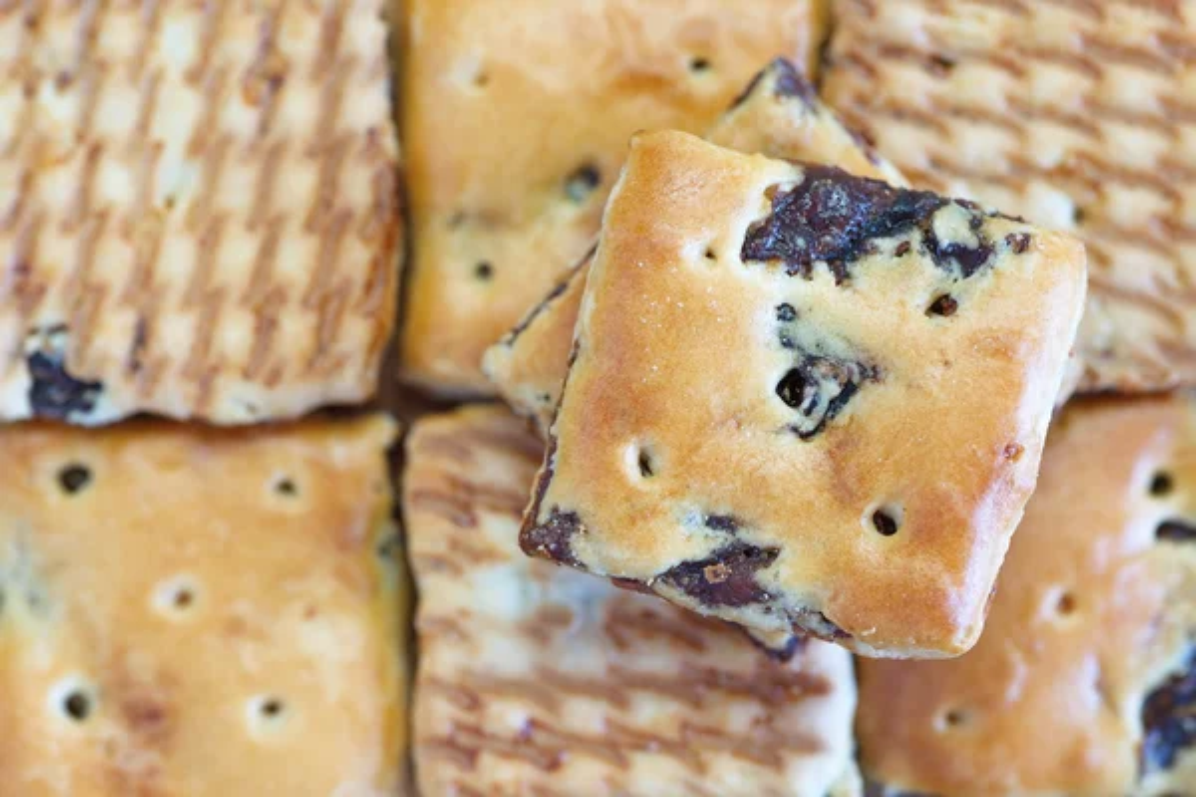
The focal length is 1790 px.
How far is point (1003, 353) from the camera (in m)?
0.175
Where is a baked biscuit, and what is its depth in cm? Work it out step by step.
Position in the image: (806, 399)
Opposite edges: (563, 399), (1057, 391)
Span in pixels = sqrt((1057 - 563)^2 + (399 - 391)^2) = 494 px
Real span: about 4.9 cm
Distance from the camera = focal length * real span / span in pixels = 1790 * 4.9 / 494 = 17.8 cm
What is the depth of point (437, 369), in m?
0.220
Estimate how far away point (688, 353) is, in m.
0.178
